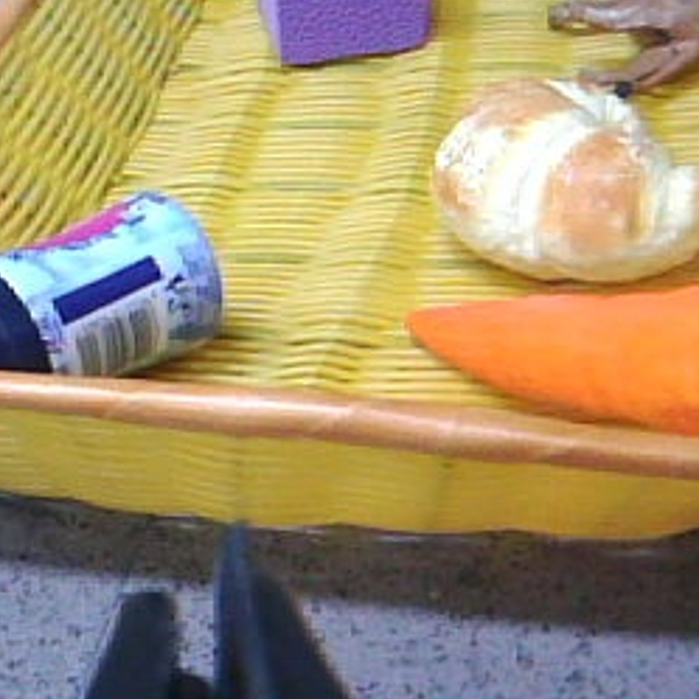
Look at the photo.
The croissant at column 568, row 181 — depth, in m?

0.400

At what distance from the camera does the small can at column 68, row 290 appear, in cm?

36.3

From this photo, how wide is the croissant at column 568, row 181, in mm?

76

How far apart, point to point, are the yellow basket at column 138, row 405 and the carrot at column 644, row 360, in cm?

11.7

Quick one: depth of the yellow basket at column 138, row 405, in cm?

29.8

